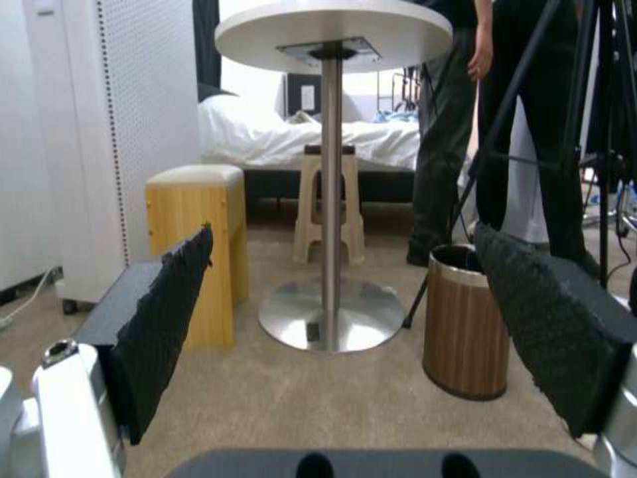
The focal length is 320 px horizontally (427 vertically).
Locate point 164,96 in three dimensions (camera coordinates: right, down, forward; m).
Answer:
(-0.628, -0.427, 1.300)

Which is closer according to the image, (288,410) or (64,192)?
(288,410)

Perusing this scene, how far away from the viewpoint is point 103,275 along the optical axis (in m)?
1.162

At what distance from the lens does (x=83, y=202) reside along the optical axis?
3.698ft

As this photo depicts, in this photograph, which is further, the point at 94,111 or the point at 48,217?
the point at 48,217

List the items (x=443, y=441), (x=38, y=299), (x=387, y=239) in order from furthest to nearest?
(x=387, y=239) → (x=38, y=299) → (x=443, y=441)

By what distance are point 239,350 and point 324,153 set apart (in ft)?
1.894

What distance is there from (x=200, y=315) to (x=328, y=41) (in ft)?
2.456

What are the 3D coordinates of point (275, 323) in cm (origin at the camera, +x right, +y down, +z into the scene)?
(-15.5, 23.2, 115.1)

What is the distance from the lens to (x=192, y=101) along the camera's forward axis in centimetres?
148.7

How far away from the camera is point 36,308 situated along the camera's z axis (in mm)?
1291

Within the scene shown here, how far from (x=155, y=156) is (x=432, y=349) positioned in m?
1.141

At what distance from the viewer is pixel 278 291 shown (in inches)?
54.61

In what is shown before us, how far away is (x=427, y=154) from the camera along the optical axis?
5.358 feet

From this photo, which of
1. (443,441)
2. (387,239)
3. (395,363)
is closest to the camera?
(443,441)

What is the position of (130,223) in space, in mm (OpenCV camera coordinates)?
(-687, -37, 1167)

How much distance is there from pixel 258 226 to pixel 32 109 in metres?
1.363

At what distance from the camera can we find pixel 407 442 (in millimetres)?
722

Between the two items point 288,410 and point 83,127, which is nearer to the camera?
point 288,410

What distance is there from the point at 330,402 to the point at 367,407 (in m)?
0.097

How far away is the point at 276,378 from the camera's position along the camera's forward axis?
91.6 cm

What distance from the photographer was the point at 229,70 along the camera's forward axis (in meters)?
3.317

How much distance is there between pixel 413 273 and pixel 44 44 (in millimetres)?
1600
